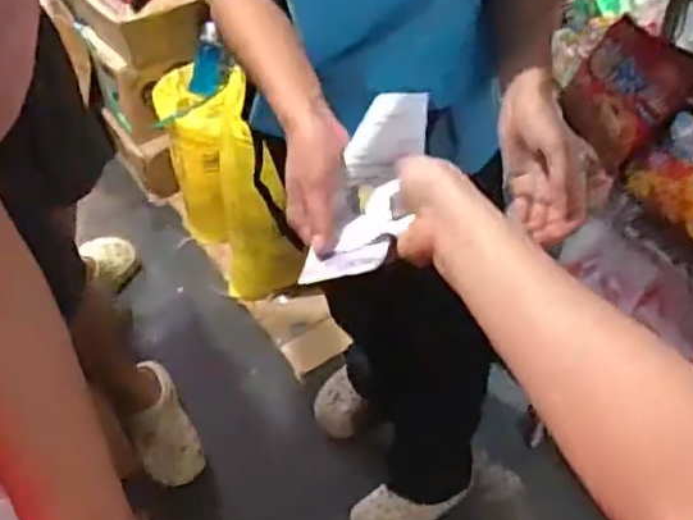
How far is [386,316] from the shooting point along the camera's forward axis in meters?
1.541

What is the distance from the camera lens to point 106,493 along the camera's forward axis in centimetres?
51.0

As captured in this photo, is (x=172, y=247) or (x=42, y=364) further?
(x=172, y=247)

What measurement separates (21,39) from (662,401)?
0.870m

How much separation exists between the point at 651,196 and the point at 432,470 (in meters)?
0.845

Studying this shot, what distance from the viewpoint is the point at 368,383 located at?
5.112 ft

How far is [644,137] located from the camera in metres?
0.824

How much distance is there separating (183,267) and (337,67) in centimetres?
131.1

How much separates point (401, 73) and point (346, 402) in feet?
3.127

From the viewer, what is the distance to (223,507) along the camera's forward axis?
1644mm

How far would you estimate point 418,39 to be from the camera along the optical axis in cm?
77.1

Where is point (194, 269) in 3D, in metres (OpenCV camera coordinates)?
(-0.398, 0.025, 2.024)

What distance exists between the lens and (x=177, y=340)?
1912 millimetres

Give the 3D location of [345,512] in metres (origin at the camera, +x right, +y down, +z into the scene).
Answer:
(-0.003, 0.505, 1.547)

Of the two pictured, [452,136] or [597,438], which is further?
[452,136]

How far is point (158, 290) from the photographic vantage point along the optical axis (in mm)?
2008

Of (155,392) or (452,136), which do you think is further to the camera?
(155,392)

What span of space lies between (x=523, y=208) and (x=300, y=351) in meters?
1.146

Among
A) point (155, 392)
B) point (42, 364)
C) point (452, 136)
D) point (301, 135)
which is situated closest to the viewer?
point (42, 364)

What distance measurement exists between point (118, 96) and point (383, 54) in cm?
144.7

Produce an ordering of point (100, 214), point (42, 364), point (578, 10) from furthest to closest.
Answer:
point (100, 214)
point (578, 10)
point (42, 364)

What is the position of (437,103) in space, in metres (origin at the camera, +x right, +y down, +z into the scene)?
(0.094, -0.163, 0.810)

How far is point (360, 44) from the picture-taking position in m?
0.789
